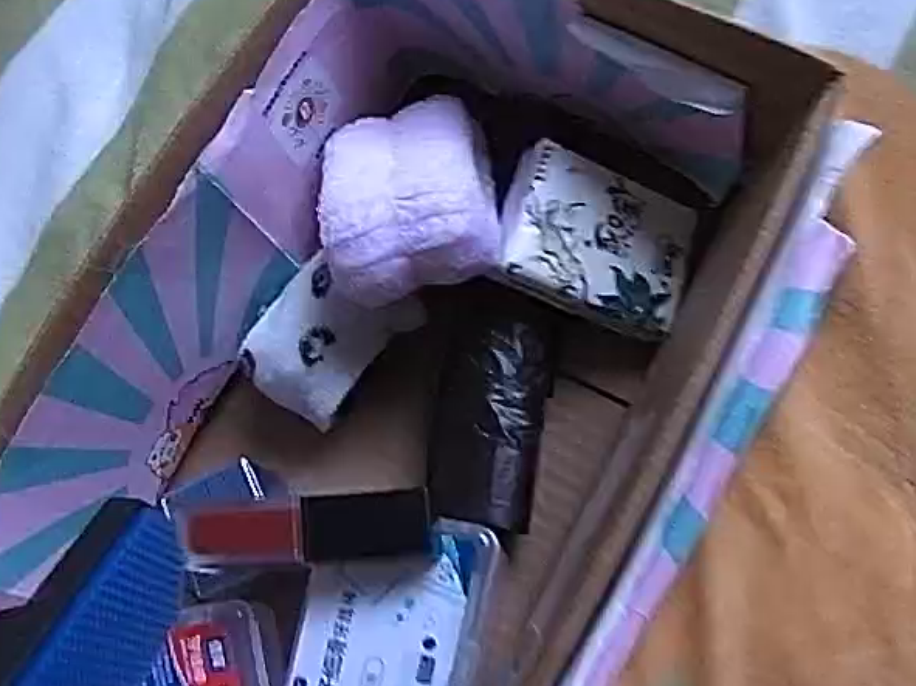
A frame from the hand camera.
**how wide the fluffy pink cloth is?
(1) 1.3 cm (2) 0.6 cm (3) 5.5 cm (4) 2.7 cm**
3

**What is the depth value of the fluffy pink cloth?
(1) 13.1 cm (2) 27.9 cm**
2

